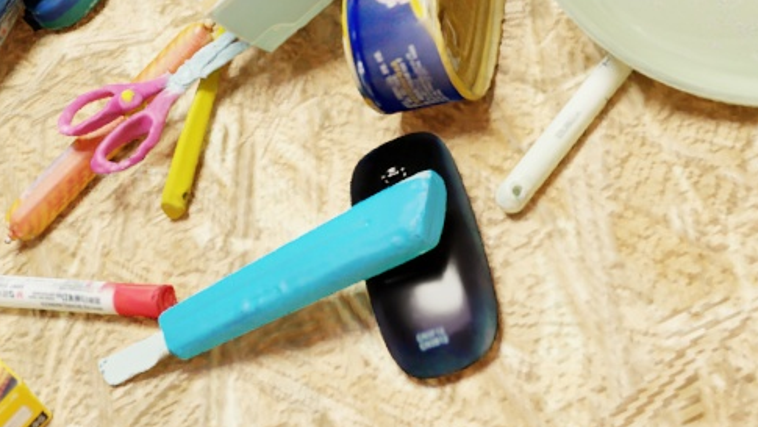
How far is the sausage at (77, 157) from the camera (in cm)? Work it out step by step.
Opposite edges: (214, 27), (10, 237)
True size across the line of sight ≈ 15.5 cm
Apparent size = sqrt((214 - 10)^2 + (237 - 27)^2) = 293 px
Focal length ≈ 1430 px
Distance = focal length * true size / apparent size = 1430 * 15.5 / 293 = 75.6 cm
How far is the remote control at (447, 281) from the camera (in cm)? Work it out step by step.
Opposite edges: (387, 141), (452, 376)
True size across the line of sight ≈ 10.3 cm
Apparent size = sqrt((452 - 387)^2 + (376 - 141)^2) = 244 px
Distance = focal length * true size / apparent size = 1430 * 10.3 / 244 = 60.4 cm
